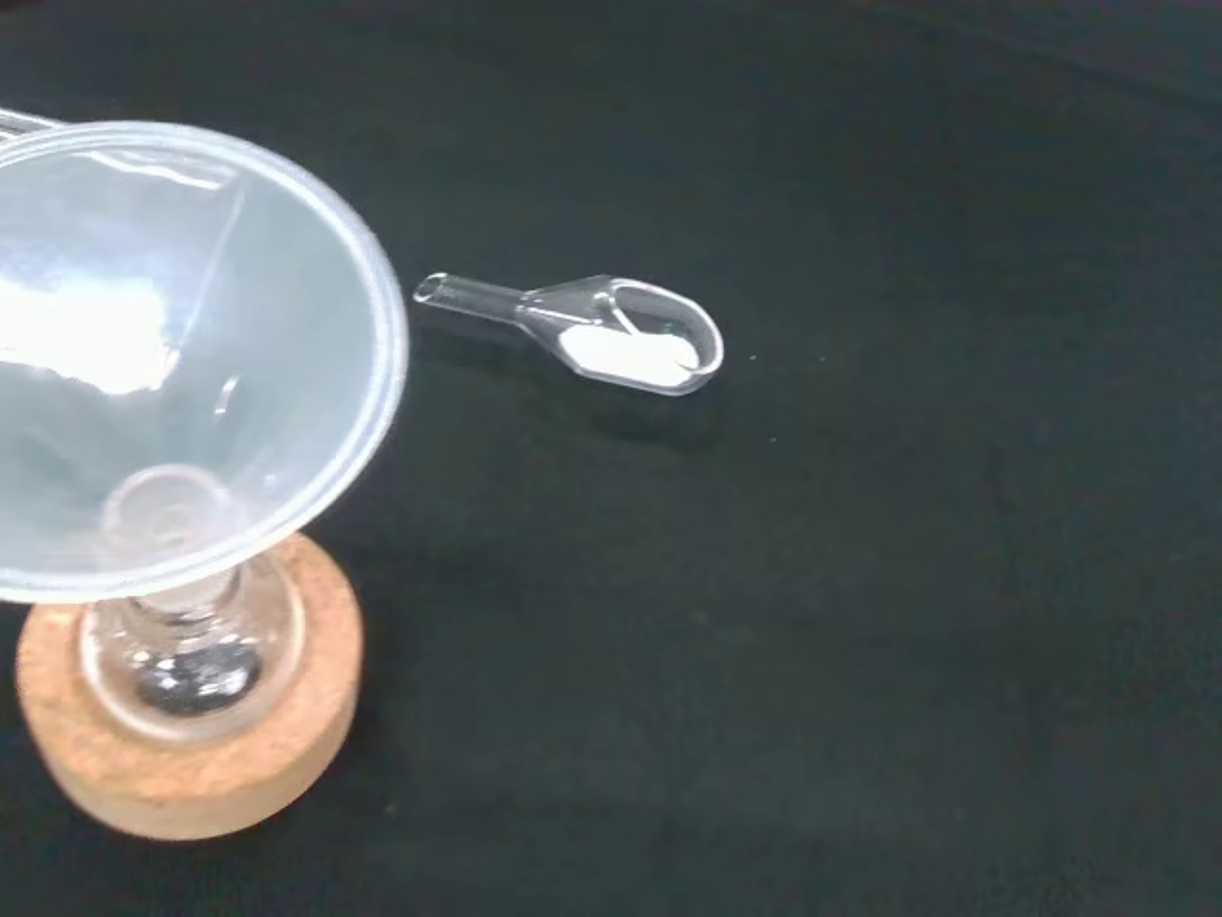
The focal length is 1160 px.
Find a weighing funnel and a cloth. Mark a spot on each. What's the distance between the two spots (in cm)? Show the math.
Weighing funnel: at (613, 342), depth ≈ 40.7 cm
Cloth: at (953, 667), depth ≈ 37.0 cm
Difference in the image plane ≈ 15.1 cm
Depth difference = 40.7 - 37.0 = 3.7 cm
Straight-line distance = √(difference in the image plane² + depth difference²) = √(15.1² + 3.7²) = 15.5 cm
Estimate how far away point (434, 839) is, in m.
0.306
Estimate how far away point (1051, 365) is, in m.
0.462
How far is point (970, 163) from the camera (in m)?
0.524
